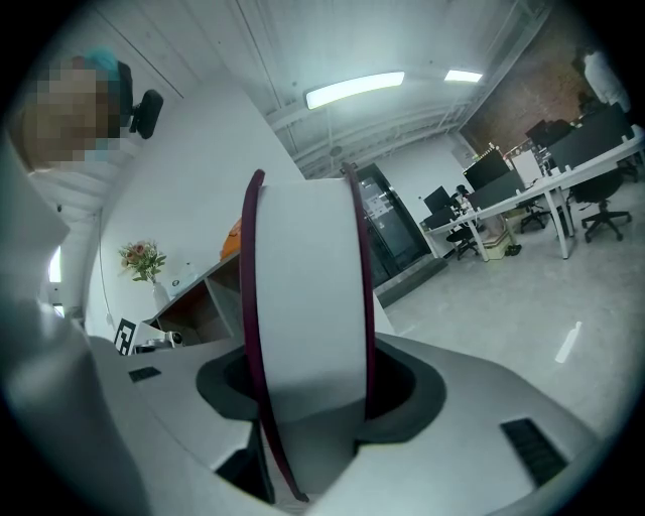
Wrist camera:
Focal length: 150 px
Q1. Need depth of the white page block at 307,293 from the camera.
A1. around 0.06 meters

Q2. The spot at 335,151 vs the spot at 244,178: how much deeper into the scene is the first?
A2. around 1.52 meters

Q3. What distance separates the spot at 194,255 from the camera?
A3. around 0.47 meters

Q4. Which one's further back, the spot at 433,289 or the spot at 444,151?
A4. the spot at 444,151

